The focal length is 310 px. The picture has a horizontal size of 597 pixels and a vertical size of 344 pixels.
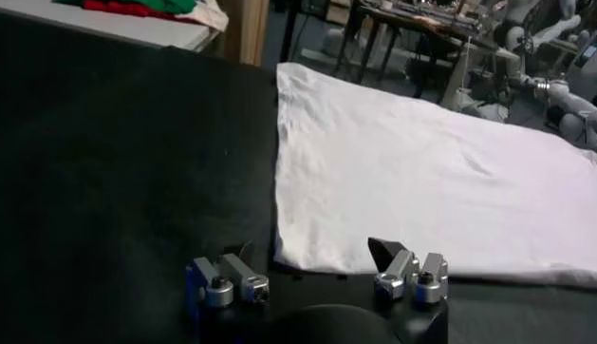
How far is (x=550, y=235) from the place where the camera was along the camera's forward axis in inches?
13.98

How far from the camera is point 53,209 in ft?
0.77

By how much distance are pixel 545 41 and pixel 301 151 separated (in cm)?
273.3

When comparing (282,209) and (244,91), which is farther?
(244,91)

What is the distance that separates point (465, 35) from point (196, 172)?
1609 mm

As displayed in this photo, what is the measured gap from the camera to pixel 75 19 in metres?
0.59

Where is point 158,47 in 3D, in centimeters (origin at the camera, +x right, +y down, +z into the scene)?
(-25.8, -22.9, 57.2)

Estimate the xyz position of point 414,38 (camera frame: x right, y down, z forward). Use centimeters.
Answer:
(148.0, -170.1, 395.9)

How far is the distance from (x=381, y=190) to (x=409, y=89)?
346.6cm

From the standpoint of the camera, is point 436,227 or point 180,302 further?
point 436,227

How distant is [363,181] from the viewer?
0.36 meters

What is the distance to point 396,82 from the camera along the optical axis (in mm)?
3604

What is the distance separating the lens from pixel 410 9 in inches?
92.67

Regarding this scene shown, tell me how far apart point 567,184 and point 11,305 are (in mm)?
648

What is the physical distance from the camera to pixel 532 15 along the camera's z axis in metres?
2.35

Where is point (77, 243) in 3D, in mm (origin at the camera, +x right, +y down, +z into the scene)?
(-155, 50, 217)

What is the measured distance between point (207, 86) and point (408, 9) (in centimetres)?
237.1

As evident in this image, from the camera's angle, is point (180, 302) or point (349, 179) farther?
point (349, 179)

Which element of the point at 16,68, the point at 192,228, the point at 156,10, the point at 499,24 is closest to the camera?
the point at 192,228

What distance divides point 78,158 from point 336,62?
12.015 ft

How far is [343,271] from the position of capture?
9.93 inches

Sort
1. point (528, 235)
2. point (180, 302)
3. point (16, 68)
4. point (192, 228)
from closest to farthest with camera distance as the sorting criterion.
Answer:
point (180, 302) → point (192, 228) → point (528, 235) → point (16, 68)

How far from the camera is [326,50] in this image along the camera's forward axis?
154.52 inches
